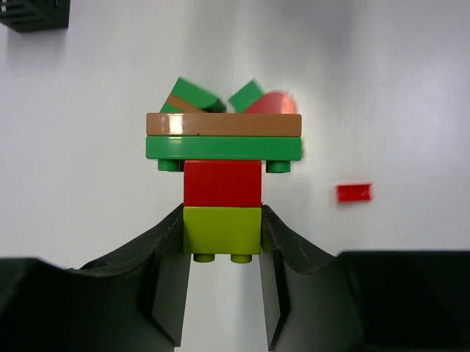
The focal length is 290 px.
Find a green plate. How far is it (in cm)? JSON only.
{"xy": [223, 148], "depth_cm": 11.7}
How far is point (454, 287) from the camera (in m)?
0.03
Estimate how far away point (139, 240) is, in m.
0.10
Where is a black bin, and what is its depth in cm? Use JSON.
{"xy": [33, 14], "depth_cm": 33.1}
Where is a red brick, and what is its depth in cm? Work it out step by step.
Location: (222, 182)
Endpoints: (184, 184), (261, 184)
Span in pixels = 261 - 184 = 77 px
Real span ≈ 3.1 cm
Depth = focal length × real span / span in pixels = 290 × 3.1 / 77 = 11.7 cm
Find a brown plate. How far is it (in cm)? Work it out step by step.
Location: (223, 124)
Endpoints: (146, 123), (301, 125)
Span in pixels = √((301 - 146)² + (125 - 123)²) = 155 px
Real span ≈ 6.3 cm
Depth = focal length × real span / span in pixels = 290 × 6.3 / 155 = 11.8 cm
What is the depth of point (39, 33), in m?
0.37
